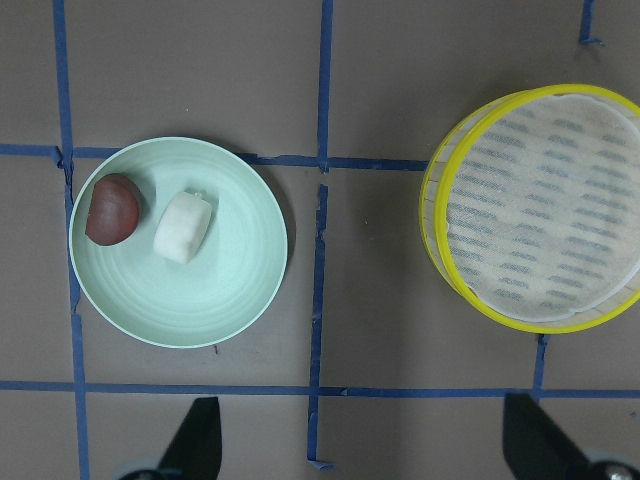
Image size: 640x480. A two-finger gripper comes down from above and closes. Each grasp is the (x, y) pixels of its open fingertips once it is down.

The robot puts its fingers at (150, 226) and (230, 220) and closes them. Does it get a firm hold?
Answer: No

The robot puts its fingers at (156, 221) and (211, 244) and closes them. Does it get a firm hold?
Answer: Yes

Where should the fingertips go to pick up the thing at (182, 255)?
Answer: [[159, 215], [214, 234]]

